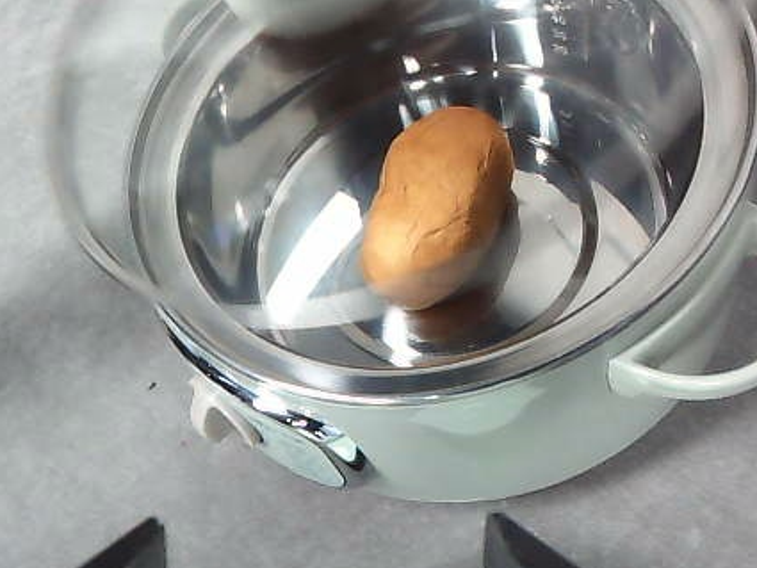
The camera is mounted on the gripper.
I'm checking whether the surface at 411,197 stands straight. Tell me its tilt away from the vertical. About 82 deg
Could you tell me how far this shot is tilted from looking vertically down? About 33 deg
